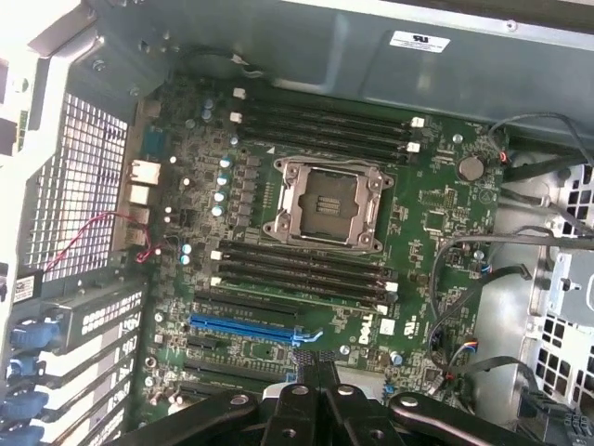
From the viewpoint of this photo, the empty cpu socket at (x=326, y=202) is 31.5 cm away.
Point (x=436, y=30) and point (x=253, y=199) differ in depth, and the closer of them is point (x=436, y=30).
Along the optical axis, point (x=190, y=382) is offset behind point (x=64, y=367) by 10.3 cm.
